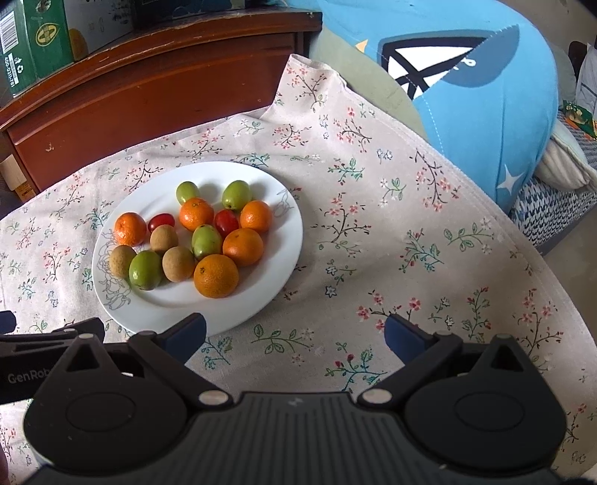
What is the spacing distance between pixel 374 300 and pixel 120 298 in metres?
0.214

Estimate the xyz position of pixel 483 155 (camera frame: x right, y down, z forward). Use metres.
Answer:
(0.137, -0.069, 0.159)

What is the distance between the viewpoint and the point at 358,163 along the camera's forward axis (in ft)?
0.987

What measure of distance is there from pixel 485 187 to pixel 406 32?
14.6 cm

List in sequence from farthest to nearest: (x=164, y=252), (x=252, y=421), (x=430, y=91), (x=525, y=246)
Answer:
(x=164, y=252), (x=430, y=91), (x=525, y=246), (x=252, y=421)

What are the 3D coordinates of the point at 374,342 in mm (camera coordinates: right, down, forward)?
(60, 70, 196)

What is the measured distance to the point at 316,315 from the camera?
21.1 centimetres

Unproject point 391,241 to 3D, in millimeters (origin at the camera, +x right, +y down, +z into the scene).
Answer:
(92, -9, 252)

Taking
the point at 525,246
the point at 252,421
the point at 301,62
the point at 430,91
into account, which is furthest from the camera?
the point at 301,62

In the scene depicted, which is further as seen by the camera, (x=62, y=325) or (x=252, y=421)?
(x=62, y=325)

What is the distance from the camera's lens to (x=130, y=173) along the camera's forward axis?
30.4 cm

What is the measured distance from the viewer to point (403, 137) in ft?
0.717

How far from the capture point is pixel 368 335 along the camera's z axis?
0.658 feet

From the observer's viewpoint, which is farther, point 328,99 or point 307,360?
point 328,99

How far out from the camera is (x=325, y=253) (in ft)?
0.790

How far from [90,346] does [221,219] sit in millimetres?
182

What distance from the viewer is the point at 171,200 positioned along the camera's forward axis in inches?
10.95

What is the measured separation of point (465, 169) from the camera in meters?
0.177

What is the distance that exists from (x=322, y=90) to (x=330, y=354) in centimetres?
30.8

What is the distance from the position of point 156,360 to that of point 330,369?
14.3cm

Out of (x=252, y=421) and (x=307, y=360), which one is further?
(x=307, y=360)

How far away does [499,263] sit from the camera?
0.593 feet

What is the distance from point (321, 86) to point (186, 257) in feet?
0.868
